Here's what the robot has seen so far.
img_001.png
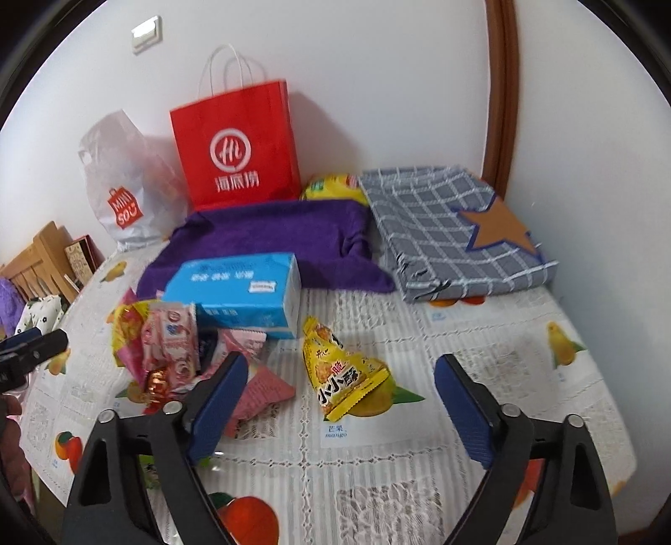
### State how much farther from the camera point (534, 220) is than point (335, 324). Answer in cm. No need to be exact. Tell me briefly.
Point (534, 220) is 16 centimeters farther back.

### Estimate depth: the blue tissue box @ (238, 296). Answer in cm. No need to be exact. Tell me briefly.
It's about 25 centimeters away.

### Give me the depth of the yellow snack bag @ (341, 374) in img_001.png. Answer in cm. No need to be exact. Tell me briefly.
Estimated at 20 centimeters.

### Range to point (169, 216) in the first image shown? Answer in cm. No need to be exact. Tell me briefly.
Somewhere near 45 centimeters.

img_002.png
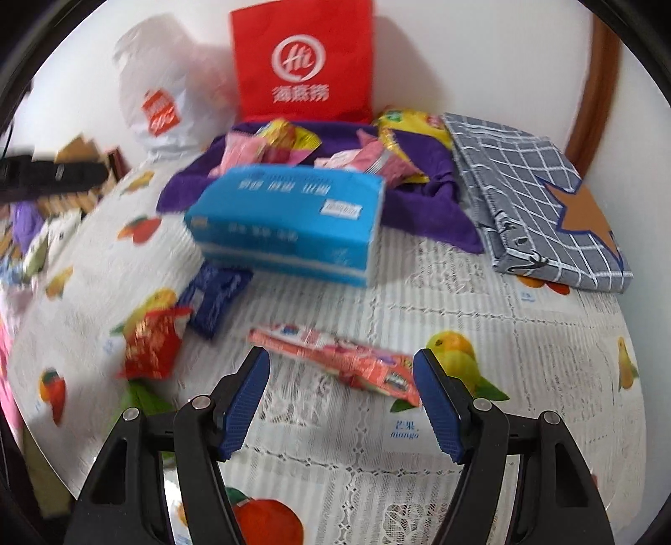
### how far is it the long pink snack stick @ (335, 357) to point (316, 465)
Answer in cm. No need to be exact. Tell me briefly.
Estimated: 7 centimeters.

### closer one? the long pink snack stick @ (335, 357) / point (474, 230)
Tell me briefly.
The closer one is the long pink snack stick @ (335, 357).

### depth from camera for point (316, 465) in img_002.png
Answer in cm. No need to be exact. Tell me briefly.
12 centimeters or so.

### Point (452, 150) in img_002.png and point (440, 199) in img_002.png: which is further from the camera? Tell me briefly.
The more distant is point (452, 150) in img_002.png.

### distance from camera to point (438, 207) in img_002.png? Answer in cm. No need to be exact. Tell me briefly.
Somewhere near 22 centimeters.

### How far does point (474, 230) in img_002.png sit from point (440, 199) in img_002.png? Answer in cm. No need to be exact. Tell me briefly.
Roughly 5 centimeters in a straight line.

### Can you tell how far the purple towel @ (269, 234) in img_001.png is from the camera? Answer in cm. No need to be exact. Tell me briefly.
Looks like 44 centimeters.

